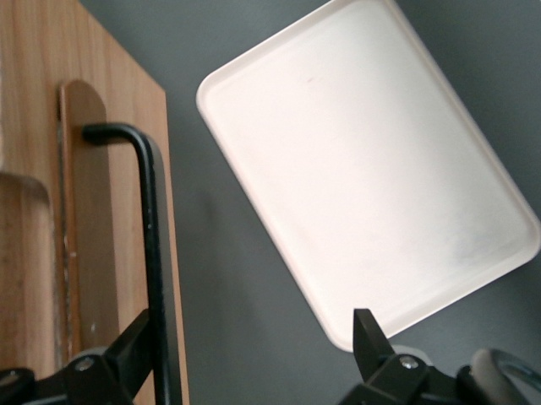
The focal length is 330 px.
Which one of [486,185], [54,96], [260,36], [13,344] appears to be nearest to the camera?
[13,344]

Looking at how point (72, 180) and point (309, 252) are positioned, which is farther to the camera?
point (309, 252)

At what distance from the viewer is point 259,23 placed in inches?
16.21

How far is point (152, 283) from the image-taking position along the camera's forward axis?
133mm

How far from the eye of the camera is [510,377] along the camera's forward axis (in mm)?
126

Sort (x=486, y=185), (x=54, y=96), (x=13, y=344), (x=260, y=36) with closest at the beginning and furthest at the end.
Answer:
(x=13, y=344)
(x=54, y=96)
(x=486, y=185)
(x=260, y=36)

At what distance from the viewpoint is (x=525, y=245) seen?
370 millimetres

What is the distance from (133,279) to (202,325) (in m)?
0.235

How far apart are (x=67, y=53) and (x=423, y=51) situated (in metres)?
0.379

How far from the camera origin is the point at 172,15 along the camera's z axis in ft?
1.389

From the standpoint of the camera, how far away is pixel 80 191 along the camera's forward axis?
0.501 feet

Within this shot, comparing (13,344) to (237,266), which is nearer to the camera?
(13,344)

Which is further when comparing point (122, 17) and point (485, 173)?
point (122, 17)

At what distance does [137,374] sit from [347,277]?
0.303 m

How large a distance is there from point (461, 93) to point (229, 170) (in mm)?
294

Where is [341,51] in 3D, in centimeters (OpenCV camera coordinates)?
(8.2, -18.8, 40.0)

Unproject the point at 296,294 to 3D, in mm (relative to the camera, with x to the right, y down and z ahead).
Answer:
(26, 111, 392)

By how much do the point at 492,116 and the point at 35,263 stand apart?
45.2 cm

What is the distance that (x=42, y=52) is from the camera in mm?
152

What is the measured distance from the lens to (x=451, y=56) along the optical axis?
387 millimetres

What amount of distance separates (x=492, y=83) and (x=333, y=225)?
0.253 meters

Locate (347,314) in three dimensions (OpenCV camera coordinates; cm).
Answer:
(8.6, 13.2, 38.4)

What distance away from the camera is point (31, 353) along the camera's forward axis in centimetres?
13.2
